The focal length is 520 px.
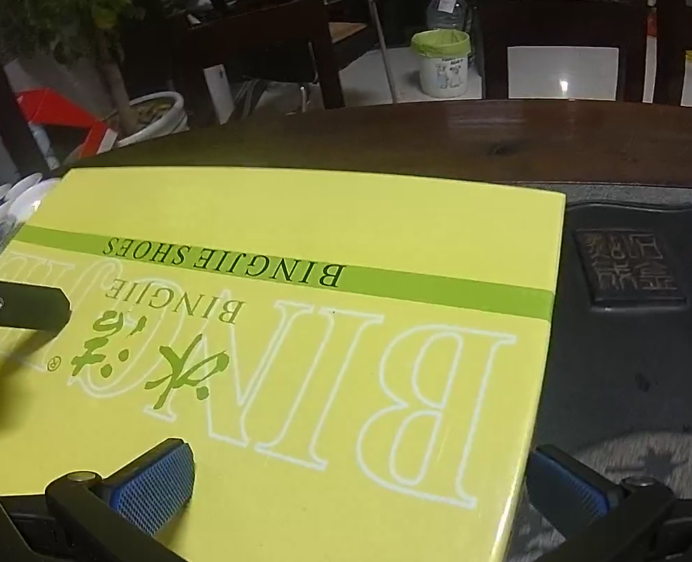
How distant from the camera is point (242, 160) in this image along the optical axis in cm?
63.6

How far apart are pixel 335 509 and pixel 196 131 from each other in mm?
709

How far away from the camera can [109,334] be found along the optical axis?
17.0 centimetres

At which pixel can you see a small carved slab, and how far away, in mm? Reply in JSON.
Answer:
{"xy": [632, 274], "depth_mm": 397}

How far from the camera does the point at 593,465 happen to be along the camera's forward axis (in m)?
0.284

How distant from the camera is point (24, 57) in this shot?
1.258 meters

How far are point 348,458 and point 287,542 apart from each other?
0.027 m

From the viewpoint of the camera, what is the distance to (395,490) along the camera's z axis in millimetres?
121

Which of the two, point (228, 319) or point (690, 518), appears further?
point (228, 319)

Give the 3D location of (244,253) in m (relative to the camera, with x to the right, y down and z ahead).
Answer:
(-0.035, -0.010, 0.177)

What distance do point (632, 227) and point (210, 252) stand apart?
0.416 m

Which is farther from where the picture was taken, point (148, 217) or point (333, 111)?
point (333, 111)

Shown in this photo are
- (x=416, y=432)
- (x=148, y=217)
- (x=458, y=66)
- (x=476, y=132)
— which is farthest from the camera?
(x=458, y=66)

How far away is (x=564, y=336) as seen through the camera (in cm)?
36.8

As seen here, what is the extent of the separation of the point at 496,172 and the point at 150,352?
0.453 metres

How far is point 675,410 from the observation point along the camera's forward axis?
0.300 m

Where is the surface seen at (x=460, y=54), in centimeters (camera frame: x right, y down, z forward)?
(50.1, -101.1, 212.0)

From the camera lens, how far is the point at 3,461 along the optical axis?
5.90 inches
